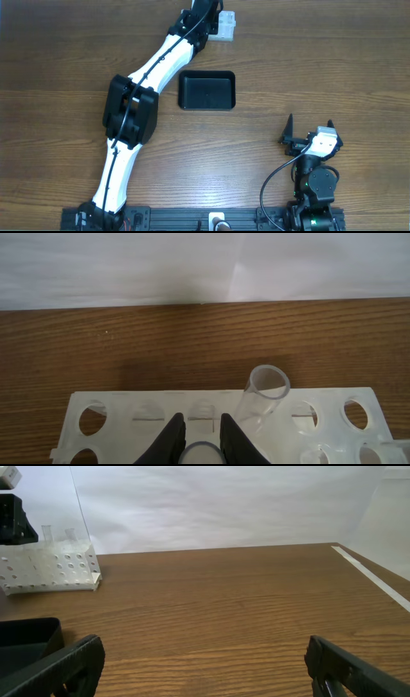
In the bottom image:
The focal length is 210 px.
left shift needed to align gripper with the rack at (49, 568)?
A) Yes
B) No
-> A
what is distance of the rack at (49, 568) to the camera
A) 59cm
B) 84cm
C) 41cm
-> C
